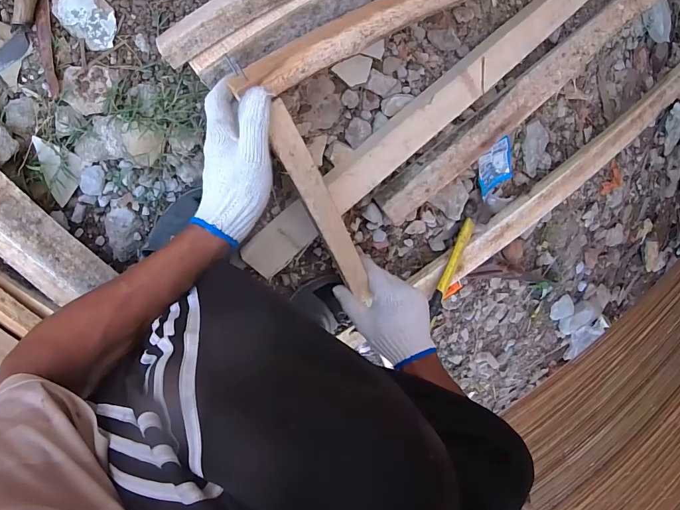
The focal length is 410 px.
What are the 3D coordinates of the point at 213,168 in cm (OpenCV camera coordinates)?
(-11.2, -7.9, 35.0)

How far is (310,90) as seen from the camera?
1.513 ft

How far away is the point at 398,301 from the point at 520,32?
16.65 inches

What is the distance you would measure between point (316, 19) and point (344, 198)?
23.2cm

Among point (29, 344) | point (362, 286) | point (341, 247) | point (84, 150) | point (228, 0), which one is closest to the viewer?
point (29, 344)

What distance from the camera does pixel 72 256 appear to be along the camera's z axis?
0.382m

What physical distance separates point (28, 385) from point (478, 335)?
0.967 meters

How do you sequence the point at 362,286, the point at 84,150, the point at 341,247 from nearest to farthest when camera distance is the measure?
the point at 84,150, the point at 341,247, the point at 362,286

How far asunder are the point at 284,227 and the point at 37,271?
12.55 inches

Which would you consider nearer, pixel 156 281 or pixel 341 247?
pixel 156 281

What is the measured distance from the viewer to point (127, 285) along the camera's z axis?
304 millimetres

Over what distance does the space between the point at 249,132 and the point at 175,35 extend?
12.8 centimetres

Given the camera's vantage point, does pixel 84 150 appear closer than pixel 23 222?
No

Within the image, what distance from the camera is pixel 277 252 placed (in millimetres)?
540

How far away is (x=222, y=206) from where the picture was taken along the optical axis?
34.2 centimetres

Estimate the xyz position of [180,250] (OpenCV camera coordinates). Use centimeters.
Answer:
(-13.6, -0.4, 32.9)

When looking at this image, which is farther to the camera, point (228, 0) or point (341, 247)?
point (341, 247)

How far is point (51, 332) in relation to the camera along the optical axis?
257mm

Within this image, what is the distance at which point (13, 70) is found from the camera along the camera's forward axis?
29.3 cm

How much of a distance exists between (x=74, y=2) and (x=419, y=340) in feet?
1.852

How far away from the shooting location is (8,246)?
33.8cm

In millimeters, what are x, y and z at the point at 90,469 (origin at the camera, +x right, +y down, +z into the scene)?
(-135, 125, 177)

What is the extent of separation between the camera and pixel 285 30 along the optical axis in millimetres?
366
